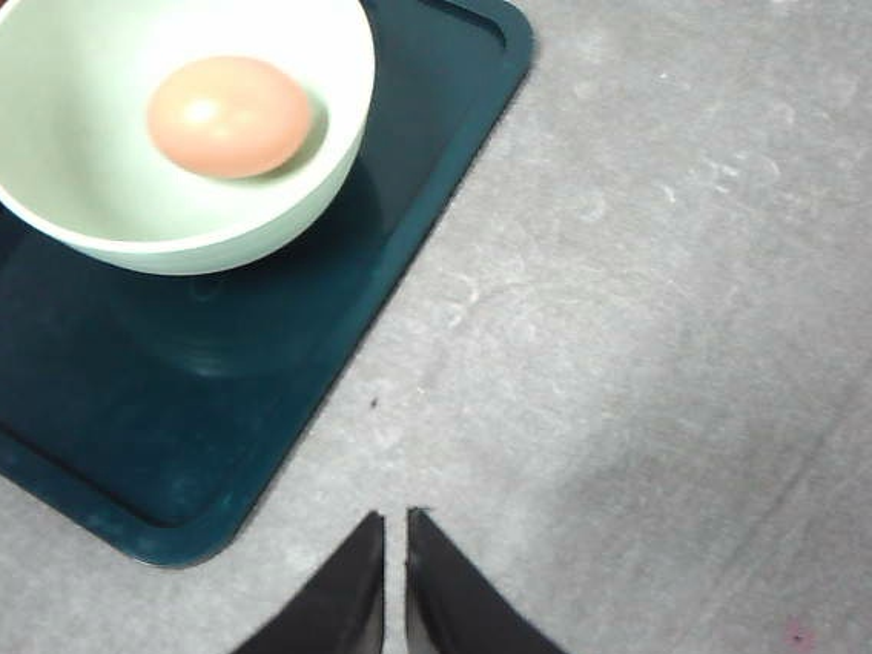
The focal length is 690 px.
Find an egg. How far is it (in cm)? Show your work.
Location: (229, 117)
Edges: (146, 117), (313, 117)
Size in the image = 313 - 146 = 167 px
Real size ~ 6.1 cm
Distance from the camera = focal length * real size / size in the image = 690 * 6.1 / 167 = 25.2 cm
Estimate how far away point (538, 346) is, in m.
0.259
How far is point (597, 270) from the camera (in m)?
0.268
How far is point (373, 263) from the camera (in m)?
0.268
